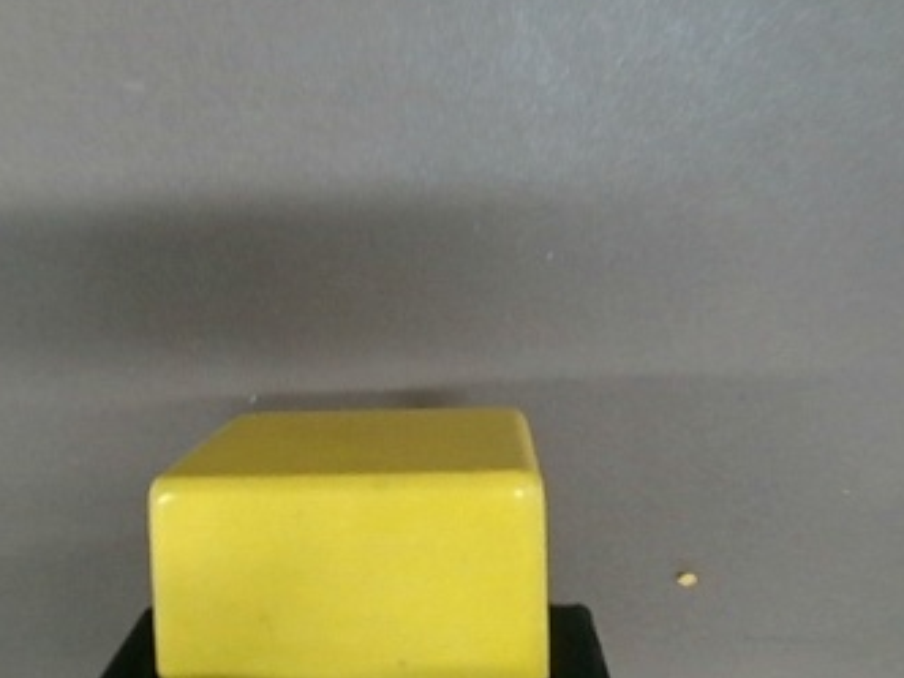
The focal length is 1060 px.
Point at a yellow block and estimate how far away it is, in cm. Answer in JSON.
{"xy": [349, 665], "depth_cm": 13.4}
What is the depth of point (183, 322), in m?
0.204
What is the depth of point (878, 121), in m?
0.199
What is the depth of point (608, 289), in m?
0.203
